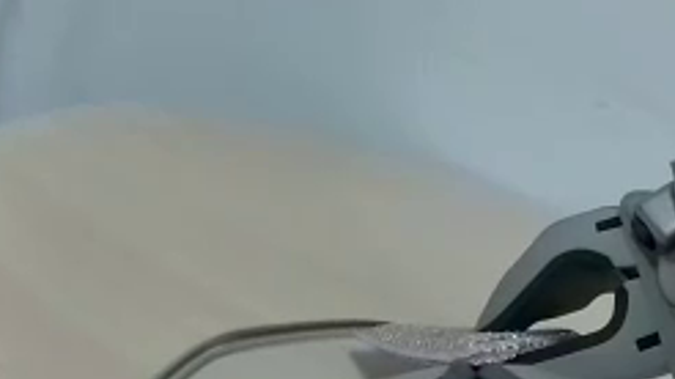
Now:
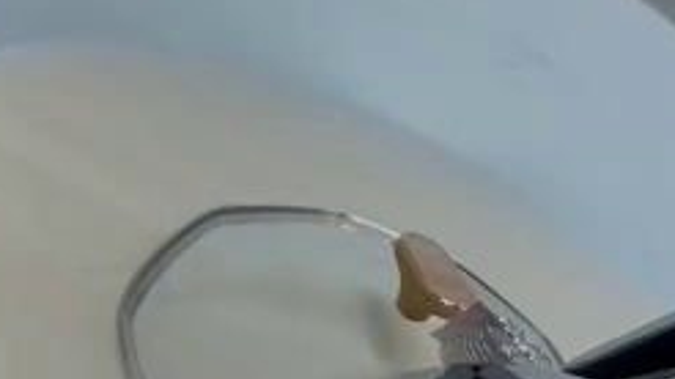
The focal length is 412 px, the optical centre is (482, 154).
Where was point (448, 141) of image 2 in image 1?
[533, 193]
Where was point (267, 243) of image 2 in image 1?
out of view
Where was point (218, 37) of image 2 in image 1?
[286, 87]
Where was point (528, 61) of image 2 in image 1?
[619, 100]
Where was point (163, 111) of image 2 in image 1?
[194, 186]
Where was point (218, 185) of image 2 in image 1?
[236, 290]
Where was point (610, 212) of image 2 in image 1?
out of view
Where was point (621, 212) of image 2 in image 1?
out of view
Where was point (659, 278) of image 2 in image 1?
out of view
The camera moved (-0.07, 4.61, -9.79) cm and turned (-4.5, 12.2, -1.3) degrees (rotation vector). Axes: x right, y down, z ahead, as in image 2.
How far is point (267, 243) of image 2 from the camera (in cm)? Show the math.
In image 1: out of view, so can't triangulate
Estimated depth ~ 28.5 cm
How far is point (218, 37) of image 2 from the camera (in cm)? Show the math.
In image 1: (286, 87)
Lens distortion: too large to triangulate
Estimated depth ~ 87.6 cm
